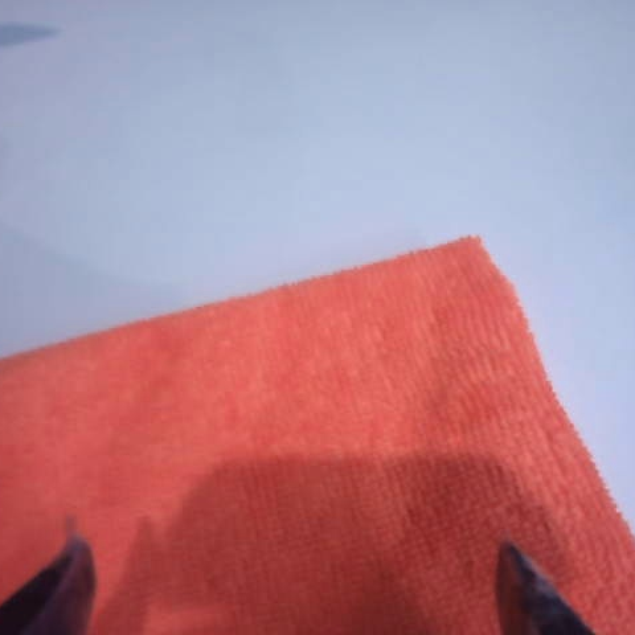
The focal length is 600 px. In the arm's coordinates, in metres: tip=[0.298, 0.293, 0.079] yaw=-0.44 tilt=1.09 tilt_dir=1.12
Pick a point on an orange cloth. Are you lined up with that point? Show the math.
Orange cloth: pixel (302, 465)
Where the gripper would land if lowered vertically: (303, 580)
Error right in the image ~ -0.002 m
Error up in the image ~ 0.025 m
Image right, in the arm's axes = (cos(yaw), sin(yaw)) = (cos(-0.44), sin(-0.44)) = (0.905, -0.426)
Image up, in the arm's axes = (-sin(yaw), cos(yaw)) = (0.426, 0.905)
Move = error right * image right + error up * image up = -0.002 * (0.905, -0.426) + 0.025 * (0.426, 0.905) = (0.009, 0.023) m
New position = tip + move = (0.298, 0.293) + (0.009, 0.023) = (0.307, 0.316) m
Length of the move = sqrt(0.009**2 + 0.023**2) = 0.025 m
Lined up (within 0.02 m)? 0.025 >= 0.02, so no
